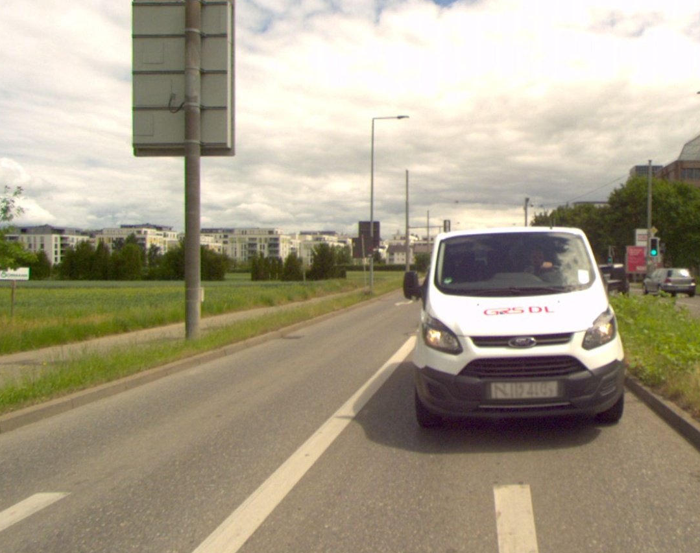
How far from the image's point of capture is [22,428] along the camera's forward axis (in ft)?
23.0

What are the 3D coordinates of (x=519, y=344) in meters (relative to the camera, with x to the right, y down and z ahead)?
(1.42, 0.56, 4.64)

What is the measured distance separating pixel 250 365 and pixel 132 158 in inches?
236

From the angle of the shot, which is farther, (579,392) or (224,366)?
(224,366)

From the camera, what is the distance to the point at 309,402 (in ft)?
25.7

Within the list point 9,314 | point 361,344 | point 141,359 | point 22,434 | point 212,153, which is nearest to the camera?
point 22,434

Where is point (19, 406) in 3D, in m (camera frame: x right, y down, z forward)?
(-3.55, 1.47, 7.75)

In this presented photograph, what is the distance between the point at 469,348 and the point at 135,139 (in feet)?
37.2

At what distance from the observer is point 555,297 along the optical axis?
5.24 m

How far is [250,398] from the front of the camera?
8331 millimetres

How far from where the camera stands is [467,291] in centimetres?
682

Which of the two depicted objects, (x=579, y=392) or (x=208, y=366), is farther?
(x=208, y=366)

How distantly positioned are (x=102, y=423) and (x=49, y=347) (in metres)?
12.8

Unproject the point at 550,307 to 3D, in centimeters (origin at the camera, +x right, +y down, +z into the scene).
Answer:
(185, 29, 508)

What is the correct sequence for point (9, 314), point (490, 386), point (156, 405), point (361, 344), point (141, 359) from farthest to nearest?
point (9, 314) > point (361, 344) > point (141, 359) > point (156, 405) > point (490, 386)

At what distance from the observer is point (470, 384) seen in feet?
15.4

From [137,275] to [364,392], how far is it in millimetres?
73997

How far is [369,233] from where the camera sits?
1366 inches

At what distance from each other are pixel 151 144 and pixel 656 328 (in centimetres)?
1108

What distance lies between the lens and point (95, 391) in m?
8.50

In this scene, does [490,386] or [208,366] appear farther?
[208,366]

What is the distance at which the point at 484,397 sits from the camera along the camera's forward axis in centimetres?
481

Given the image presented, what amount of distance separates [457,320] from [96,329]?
18.6 metres
